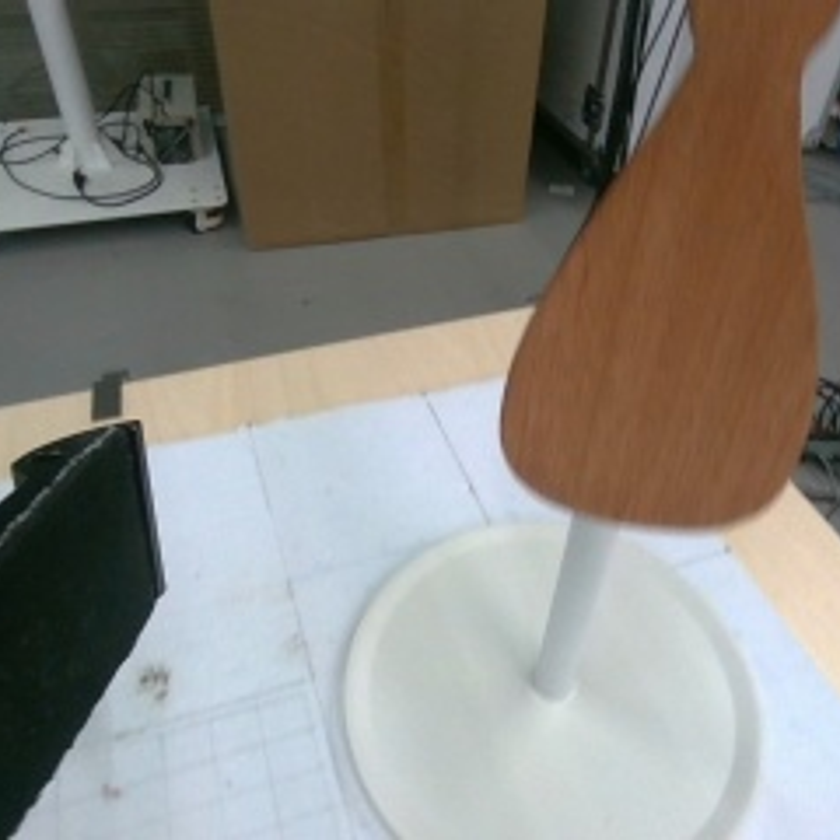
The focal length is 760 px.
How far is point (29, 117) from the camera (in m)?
2.261
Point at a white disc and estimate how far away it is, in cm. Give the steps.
Position in the image: (484, 761)
Endpoints: (347, 685), (746, 678)
Span in the image = √((746 − 347)² + (685 − 678)²) = 399 px
Actual span ≈ 20.3 cm
Distance from the camera = focal length × actual span / span in the image = 760 × 20.3 / 399 = 38.7 cm
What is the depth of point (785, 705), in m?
0.390
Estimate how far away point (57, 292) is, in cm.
173.0
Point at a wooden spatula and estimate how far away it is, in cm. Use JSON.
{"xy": [666, 369], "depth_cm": 18.1}
